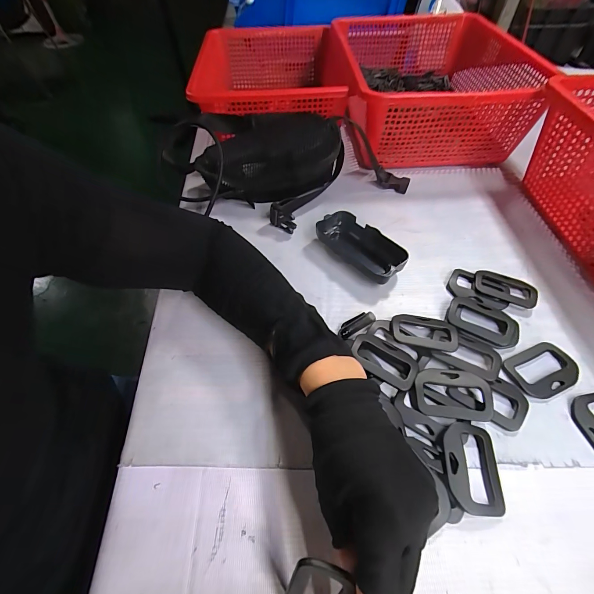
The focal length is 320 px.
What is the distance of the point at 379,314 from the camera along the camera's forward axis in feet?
1.068

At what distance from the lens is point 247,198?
431 millimetres

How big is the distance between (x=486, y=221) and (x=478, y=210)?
23mm

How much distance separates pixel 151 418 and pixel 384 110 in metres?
0.432

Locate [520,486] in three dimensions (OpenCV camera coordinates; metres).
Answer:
(0.167, 0.141, 0.235)

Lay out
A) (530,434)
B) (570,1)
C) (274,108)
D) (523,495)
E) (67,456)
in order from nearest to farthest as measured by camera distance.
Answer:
1. (523,495)
2. (530,434)
3. (67,456)
4. (274,108)
5. (570,1)

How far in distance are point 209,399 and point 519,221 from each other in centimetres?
43.8

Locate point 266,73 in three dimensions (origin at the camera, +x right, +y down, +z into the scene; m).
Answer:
(-0.062, -0.457, 0.644)

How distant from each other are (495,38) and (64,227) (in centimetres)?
87.4

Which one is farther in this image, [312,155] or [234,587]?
[312,155]

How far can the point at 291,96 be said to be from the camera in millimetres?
424

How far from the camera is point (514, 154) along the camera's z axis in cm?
49.0

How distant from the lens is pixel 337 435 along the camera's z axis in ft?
0.620

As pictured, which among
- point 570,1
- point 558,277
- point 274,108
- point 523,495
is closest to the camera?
point 523,495

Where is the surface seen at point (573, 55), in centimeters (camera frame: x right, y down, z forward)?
(66.2, -57.7, 75.5)

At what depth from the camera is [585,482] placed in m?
0.237

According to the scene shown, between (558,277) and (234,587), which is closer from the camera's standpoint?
(234,587)

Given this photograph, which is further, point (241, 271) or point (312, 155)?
point (312, 155)

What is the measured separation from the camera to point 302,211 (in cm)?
43.0

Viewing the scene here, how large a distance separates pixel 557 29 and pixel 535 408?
2.988 ft

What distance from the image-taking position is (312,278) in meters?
0.355

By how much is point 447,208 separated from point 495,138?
13.1 cm

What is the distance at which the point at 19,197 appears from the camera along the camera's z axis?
182 mm
